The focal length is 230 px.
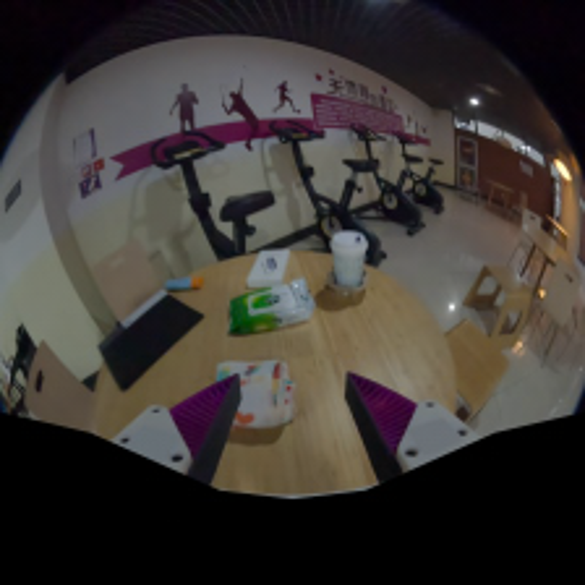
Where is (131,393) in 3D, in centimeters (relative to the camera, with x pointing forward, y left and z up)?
(39.6, 38.0, -24.0)

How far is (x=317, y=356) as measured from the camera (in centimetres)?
45.9

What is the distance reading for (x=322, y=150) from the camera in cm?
252.5

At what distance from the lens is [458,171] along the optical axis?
16.860 ft

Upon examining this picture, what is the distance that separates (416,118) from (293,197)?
4.716m

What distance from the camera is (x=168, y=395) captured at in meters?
0.399

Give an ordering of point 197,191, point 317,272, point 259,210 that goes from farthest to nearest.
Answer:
point 197,191 → point 259,210 → point 317,272

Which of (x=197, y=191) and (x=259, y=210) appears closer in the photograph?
(x=259, y=210)

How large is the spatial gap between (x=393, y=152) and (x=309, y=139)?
9.232 ft

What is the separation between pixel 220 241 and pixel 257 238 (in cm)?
101.0

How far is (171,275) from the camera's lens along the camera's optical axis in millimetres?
1959

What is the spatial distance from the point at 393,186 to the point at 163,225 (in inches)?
112.58

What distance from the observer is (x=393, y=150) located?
140.32 inches

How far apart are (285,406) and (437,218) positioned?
13.999ft

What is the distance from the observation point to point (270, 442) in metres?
0.319

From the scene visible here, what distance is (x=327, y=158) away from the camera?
264.0 centimetres

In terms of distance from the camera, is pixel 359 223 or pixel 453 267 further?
pixel 453 267

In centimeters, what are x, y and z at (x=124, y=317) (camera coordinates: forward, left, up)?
(110.6, 103.0, -15.7)

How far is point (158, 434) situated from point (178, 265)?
2199mm

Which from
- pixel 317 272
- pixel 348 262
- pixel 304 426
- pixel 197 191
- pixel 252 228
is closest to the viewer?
pixel 304 426

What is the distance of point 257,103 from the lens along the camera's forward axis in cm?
170.4

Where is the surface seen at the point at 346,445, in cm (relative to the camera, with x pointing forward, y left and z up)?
(30.0, -8.6, -24.8)

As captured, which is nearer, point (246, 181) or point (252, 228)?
point (252, 228)
